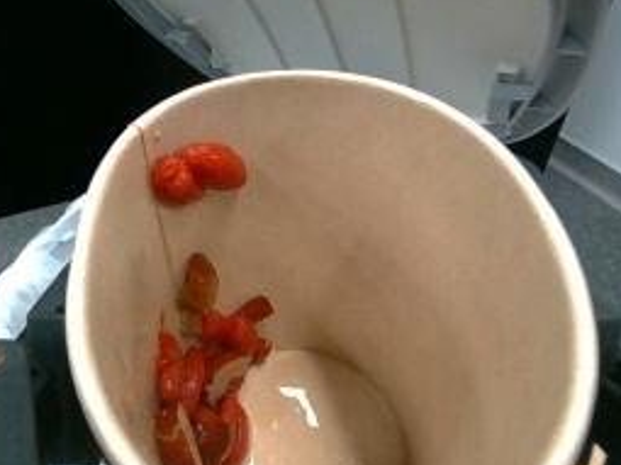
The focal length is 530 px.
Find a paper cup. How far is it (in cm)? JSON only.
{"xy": [388, 227], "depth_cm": 12.2}
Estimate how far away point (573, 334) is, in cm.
7.0
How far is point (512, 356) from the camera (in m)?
0.084
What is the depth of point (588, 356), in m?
0.067
